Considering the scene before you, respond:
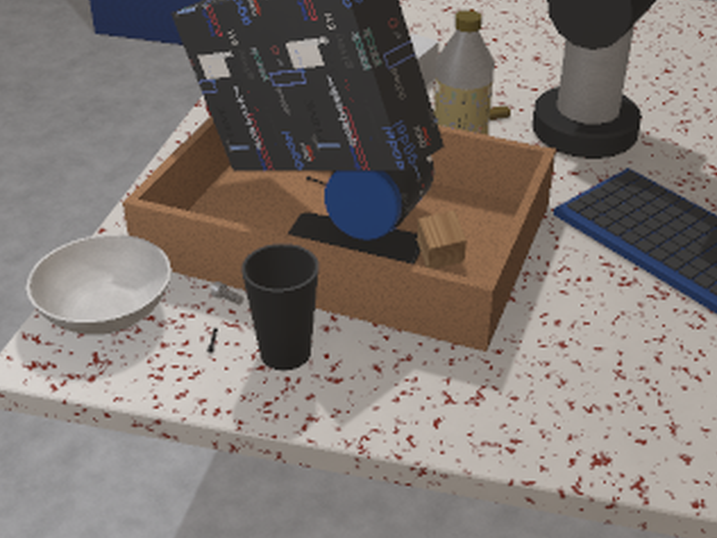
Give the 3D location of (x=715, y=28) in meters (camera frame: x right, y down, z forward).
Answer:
(0.543, -0.366, 1.521)

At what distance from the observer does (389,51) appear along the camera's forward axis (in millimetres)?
919

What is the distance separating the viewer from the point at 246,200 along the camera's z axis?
1.155m

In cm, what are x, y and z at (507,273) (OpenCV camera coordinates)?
(14.3, 0.4, 97.5)

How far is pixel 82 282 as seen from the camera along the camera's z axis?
103.2 centimetres

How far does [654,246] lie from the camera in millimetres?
1066

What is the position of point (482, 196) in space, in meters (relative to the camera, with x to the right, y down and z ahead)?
(0.142, -0.083, 1.163)

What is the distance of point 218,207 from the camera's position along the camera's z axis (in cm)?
114.5

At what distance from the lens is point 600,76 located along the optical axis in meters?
1.189

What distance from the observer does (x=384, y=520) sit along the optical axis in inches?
68.42

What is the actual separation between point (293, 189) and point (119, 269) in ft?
0.756

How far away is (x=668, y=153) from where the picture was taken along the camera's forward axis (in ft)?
4.075

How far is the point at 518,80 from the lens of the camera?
4.550ft
